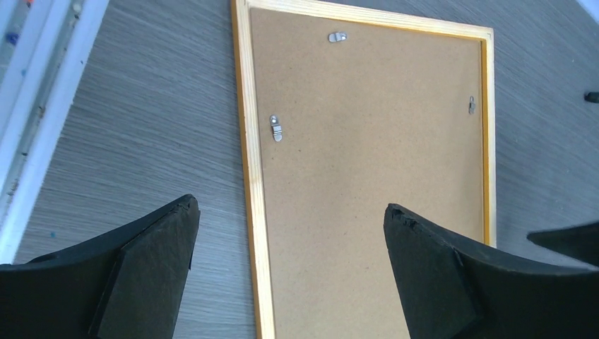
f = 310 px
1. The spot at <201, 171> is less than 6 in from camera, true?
no
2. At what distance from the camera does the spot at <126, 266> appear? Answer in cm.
8.4 cm
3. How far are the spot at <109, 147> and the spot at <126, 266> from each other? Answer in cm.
18.4 cm
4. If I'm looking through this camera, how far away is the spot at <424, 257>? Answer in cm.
10.3 cm
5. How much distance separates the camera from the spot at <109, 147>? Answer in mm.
234 mm
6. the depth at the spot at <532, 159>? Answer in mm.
470 mm
